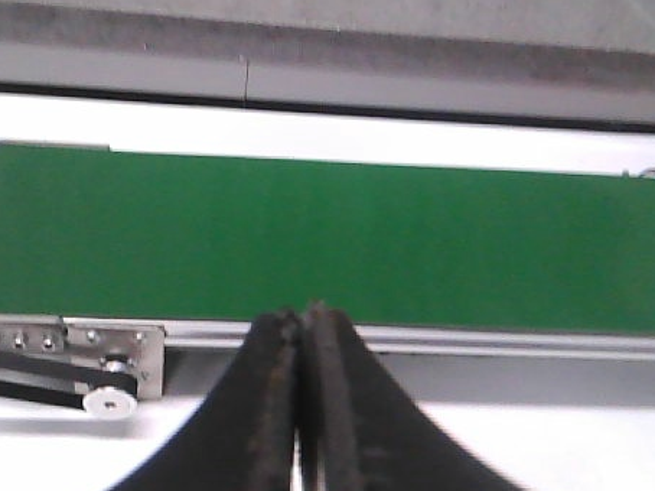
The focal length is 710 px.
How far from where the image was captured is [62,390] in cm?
36.9

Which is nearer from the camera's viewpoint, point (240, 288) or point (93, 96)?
point (240, 288)

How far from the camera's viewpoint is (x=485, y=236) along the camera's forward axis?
1.491ft

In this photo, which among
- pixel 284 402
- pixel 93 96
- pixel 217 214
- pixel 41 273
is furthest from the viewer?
pixel 93 96

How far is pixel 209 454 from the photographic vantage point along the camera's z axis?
3.00 inches

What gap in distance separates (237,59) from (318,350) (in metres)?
0.54

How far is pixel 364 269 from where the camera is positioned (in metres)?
0.42

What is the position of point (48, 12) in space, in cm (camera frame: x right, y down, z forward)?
(-23.0, -19.2, 56.6)

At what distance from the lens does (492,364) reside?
1.547ft

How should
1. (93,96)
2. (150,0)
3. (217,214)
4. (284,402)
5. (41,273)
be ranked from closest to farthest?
(284,402) → (41,273) → (217,214) → (150,0) → (93,96)

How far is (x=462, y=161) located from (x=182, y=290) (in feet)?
1.07

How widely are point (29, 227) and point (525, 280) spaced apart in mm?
295

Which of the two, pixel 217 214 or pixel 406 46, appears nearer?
pixel 217 214

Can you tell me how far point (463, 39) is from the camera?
60.7cm

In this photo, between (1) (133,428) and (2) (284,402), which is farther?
(1) (133,428)

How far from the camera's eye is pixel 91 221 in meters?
0.42

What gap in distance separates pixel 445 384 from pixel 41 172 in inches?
11.43

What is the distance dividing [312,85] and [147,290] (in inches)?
12.36

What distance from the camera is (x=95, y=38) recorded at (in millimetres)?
587

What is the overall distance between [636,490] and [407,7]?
0.43m

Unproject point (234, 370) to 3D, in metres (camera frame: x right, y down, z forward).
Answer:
(-0.013, 0.017, 0.099)

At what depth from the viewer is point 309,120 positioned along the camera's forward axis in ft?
2.13

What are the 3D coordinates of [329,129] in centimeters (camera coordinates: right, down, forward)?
(0.2, -10.7, 64.3)
